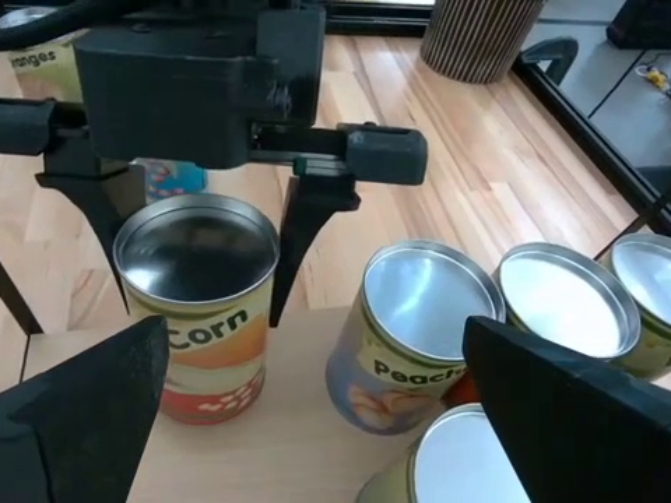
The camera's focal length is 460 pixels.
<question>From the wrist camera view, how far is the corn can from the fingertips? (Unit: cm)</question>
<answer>8 centimeters</answer>
